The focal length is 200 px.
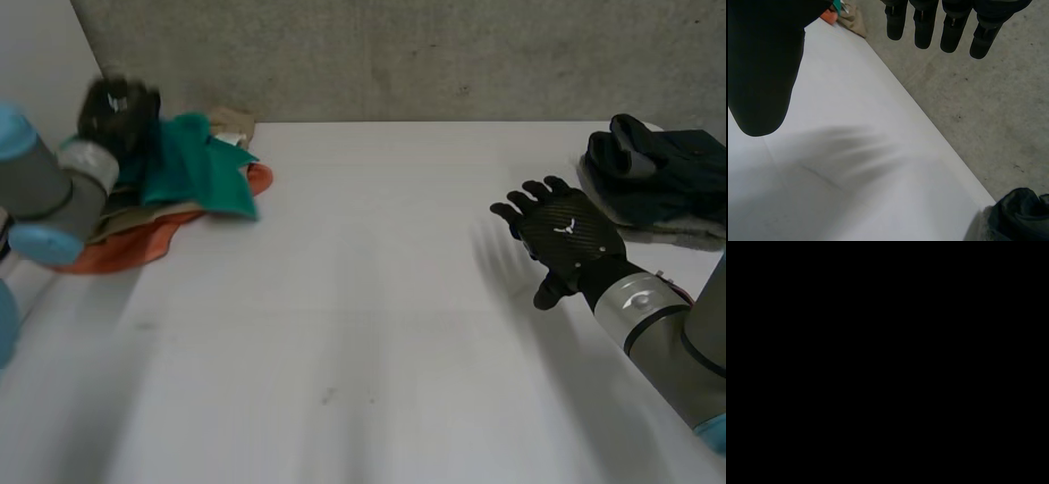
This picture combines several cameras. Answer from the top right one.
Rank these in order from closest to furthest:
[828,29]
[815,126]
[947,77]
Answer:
[815,126] → [828,29] → [947,77]

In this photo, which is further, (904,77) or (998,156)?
(904,77)

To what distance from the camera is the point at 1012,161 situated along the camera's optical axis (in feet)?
1.782

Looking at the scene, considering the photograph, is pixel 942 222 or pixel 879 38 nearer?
pixel 942 222

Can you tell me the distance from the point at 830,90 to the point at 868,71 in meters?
0.227

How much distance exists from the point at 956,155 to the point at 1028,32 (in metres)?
0.390

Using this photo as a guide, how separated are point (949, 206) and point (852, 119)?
219 mm

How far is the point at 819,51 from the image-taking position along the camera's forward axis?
0.379 m

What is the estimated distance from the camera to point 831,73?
354 mm

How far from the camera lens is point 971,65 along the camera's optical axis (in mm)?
595

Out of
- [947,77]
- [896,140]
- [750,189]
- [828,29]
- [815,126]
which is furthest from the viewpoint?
[947,77]

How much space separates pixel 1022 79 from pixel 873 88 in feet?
1.342

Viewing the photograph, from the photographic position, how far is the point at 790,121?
20.9 centimetres

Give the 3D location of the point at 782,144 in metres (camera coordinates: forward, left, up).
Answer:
(0.183, 0.097, -0.024)

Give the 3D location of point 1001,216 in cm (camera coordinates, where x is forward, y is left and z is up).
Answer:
(30.3, -17.7, -15.1)

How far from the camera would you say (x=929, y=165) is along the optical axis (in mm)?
387

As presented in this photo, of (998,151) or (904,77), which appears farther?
(904,77)

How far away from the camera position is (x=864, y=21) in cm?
79.1

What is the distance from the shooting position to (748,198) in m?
0.135

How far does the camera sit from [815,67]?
1.077ft

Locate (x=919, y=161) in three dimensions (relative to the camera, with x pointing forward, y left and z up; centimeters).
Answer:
(36.5, -6.0, -7.9)

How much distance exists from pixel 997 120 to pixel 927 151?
0.877ft

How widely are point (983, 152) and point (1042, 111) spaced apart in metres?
0.182
